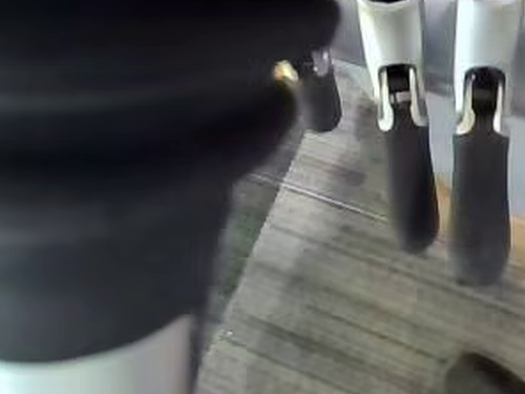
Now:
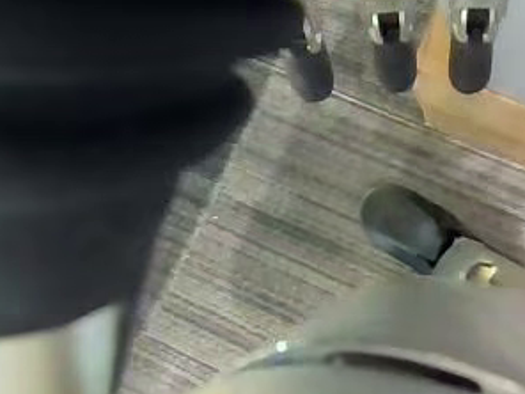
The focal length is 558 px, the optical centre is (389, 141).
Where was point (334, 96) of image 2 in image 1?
[337, 206]
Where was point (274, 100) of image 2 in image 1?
[281, 213]
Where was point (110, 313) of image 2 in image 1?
on the gripper
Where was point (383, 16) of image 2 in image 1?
moved
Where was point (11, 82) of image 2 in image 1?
on the gripper
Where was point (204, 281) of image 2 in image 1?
out of view
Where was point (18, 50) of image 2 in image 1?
on the gripper
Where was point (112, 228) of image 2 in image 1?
on the gripper
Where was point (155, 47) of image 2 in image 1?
on the gripper
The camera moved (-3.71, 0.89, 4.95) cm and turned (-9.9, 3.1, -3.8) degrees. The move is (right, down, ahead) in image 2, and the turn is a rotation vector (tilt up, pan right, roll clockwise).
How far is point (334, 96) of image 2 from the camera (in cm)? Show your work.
In image 1: (337, 206)
Lens distortion: small
Without the rotation = (337, 206) rotated by (9.9, -3.1, 3.8) degrees = (306, 105)
Parallax in x = 306 - 334 = -28 px
Pixels from centre = 306 - 389 = -83 px
Depth = (focal length · move right - pixels from centre · move ahead) / parallax = (558 · (-3.71) - (-83) · 4.95) / (-28) = (-2070.18 - (-410.85)) / (-28) = -1659.33 / (-28) = 59.3 cm
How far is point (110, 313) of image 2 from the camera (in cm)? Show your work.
In image 1: it moves with the camera, so can't triangulate
Depth by eye ≈ 6.3 cm
